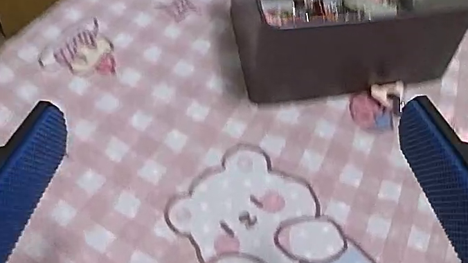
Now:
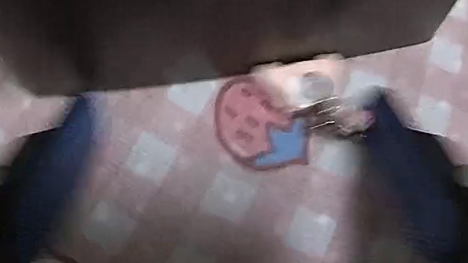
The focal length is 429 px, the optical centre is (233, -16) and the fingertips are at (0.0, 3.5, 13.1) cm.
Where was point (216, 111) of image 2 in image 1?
[350, 108]
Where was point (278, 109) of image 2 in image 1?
[377, 106]
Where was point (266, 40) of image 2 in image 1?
[370, 76]
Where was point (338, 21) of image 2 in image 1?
[400, 69]
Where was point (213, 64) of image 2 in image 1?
[349, 86]
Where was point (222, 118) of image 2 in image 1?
[353, 111]
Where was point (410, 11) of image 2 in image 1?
[429, 65]
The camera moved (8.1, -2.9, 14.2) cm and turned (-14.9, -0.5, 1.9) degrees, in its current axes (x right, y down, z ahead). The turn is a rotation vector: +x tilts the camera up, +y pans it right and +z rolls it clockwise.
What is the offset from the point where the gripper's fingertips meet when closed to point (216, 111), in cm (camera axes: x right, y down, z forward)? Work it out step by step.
Same point in image 1: (350, 108)
Lens distortion: too large to triangulate
Estimated depth ~ 12.1 cm
Right of the camera = (x - centre x) * depth / focal length = (216 - 233) * 12.1 / 429 = -0.5 cm
Down from the camera = (y - centre y) * depth / focal length = (111 - (-16)) * 12.1 / 429 = 3.6 cm
Offset = (right, down, depth) - fingertips = (-0.5, 3.6, 12.1) - (0.0, 3.5, 13.1) = (-0.5, 0.1, -1.0) cm
Between the fingers? yes
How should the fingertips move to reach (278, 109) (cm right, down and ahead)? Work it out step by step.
Same point in image 1: (377, 106)
Lens distortion: too large to triangulate
Estimated depth ~ 12.2 cm
Right of the camera = (x - centre x) * depth / focal length = (278 - 233) * 12.2 / 429 = 1.3 cm
Down from the camera = (y - centre y) * depth / focal length = (109 - (-16)) * 12.2 / 429 = 3.6 cm
Offset = (right, down, depth) - fingertips = (1.3, 3.6, 12.2) - (0.0, 3.5, 13.1) = (1.3, 0.1, -0.9) cm
Between the fingers? yes
